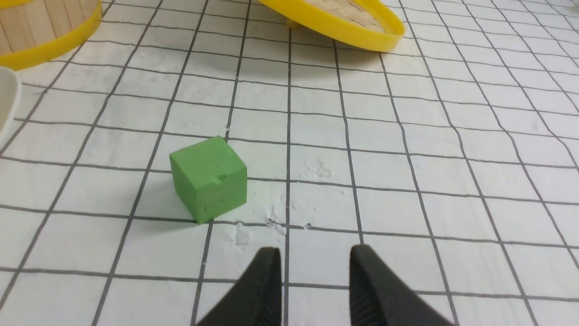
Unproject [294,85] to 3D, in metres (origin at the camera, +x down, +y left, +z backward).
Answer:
(-0.078, 0.003, -0.374)

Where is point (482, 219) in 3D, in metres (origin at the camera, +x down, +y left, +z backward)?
(0.033, -0.127, -0.283)

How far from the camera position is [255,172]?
0.954 feet

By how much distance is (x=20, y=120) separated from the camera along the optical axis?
0.301m

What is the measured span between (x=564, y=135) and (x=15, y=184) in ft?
1.407

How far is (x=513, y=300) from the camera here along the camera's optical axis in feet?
0.789

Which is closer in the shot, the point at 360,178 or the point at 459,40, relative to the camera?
the point at 360,178

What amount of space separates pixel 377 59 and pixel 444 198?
0.190 meters

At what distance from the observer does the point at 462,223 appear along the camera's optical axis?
0.278 m

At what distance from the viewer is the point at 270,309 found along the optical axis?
0.298 feet

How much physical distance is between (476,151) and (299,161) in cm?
14.8

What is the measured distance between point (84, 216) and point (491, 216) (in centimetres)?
26.5

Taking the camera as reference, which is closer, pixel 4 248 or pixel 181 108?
pixel 4 248

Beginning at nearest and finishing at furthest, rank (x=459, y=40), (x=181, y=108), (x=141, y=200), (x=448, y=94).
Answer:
(x=141, y=200) → (x=181, y=108) → (x=448, y=94) → (x=459, y=40)

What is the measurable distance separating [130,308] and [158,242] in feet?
0.135

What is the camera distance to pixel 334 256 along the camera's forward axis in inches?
9.75

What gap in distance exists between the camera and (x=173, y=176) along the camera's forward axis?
0.840ft

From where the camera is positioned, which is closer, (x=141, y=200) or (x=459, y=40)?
(x=141, y=200)

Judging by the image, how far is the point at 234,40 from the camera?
0.419 m

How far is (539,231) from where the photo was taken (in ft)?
0.922

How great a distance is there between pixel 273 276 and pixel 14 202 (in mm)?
225

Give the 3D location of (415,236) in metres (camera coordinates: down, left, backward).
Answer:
(0.042, -0.076, -0.266)

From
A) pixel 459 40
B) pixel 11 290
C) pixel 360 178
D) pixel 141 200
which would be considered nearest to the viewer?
pixel 11 290
